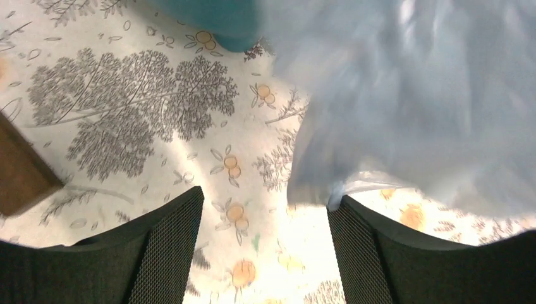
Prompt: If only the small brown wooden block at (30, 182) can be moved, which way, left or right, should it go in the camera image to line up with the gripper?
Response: right

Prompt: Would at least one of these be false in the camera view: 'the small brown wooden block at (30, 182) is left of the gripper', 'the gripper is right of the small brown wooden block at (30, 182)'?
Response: no

